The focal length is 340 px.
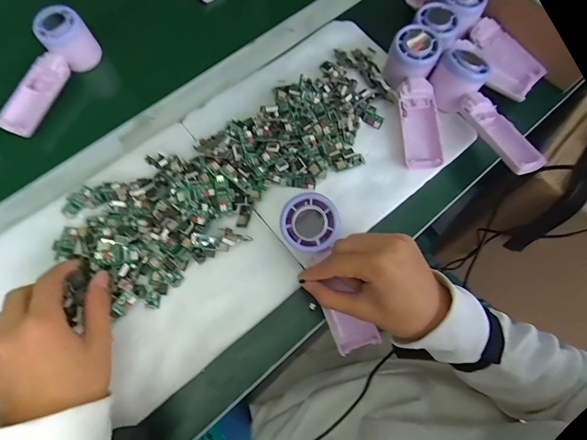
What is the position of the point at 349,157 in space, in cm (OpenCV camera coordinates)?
(6.4, -7.1, 38.6)

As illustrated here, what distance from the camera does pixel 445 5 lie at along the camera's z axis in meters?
0.423

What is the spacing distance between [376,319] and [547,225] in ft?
0.938

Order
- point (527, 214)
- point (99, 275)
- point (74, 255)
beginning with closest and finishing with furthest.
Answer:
1. point (99, 275)
2. point (74, 255)
3. point (527, 214)

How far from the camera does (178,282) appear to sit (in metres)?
0.350

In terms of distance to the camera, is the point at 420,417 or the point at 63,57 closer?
the point at 420,417

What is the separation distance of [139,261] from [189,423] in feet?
0.540

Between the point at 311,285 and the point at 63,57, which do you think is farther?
the point at 63,57

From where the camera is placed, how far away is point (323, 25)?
1.523 ft

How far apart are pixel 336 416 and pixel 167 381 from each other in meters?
0.191

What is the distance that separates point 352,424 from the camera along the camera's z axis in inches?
14.75

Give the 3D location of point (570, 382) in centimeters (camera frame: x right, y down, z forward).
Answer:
(26.1, 15.4, 32.0)

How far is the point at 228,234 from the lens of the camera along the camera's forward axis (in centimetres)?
35.9

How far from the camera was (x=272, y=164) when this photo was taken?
36.5 cm

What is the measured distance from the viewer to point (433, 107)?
398mm

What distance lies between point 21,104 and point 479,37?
56.2cm

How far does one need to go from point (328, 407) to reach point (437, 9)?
479 millimetres

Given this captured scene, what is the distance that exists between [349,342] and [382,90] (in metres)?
0.297

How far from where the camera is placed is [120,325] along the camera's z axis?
1.088 feet

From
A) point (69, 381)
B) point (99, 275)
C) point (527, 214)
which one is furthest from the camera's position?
point (527, 214)

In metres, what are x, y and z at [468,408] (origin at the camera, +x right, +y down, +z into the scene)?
(0.191, 0.207, 0.372)

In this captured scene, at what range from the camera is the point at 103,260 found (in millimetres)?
334
